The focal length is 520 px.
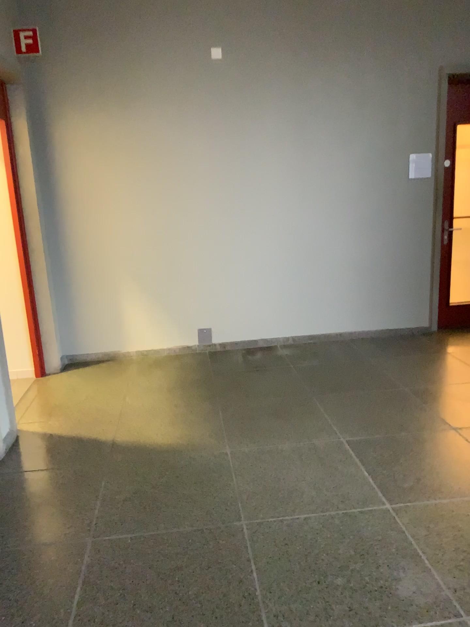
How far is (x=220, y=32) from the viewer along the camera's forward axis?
4.42 metres

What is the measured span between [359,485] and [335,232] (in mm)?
2813

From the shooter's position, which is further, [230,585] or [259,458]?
[259,458]

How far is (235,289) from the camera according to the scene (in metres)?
4.89

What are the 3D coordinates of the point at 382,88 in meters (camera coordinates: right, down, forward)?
(1.33, -1.97, 4.67)

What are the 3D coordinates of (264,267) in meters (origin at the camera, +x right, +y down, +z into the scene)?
(0.29, -0.37, 4.88)

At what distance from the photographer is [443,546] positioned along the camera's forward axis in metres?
2.13

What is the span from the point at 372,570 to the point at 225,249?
326 cm

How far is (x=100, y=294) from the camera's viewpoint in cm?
476

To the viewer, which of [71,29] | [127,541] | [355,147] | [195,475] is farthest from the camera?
[355,147]

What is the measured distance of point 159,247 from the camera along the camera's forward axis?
4.73 metres

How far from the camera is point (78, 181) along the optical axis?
14.8 feet

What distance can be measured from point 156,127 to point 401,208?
7.80 ft

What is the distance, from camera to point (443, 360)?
168 inches

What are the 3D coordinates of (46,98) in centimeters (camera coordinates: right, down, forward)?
(-158, -175, 435)

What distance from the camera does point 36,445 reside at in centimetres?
315

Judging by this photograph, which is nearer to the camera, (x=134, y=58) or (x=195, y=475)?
(x=195, y=475)

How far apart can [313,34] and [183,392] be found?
10.7 feet

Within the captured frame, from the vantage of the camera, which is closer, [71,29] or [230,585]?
[230,585]

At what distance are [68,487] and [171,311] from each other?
237 cm

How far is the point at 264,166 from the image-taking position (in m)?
4.69

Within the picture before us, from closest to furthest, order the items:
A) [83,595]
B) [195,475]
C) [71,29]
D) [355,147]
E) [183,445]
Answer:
[83,595]
[195,475]
[183,445]
[71,29]
[355,147]

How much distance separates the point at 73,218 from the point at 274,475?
9.79ft
